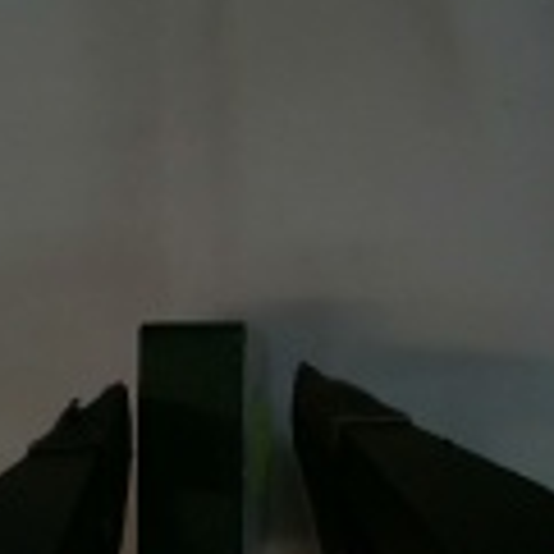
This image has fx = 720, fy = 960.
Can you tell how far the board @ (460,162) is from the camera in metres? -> 0.172
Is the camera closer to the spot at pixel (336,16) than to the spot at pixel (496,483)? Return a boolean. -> False
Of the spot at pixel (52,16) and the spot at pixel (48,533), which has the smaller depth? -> spot at pixel (48,533)
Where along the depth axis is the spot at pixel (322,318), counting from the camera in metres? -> 0.171
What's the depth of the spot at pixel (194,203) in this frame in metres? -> 0.177
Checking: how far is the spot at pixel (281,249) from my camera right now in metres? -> 0.174
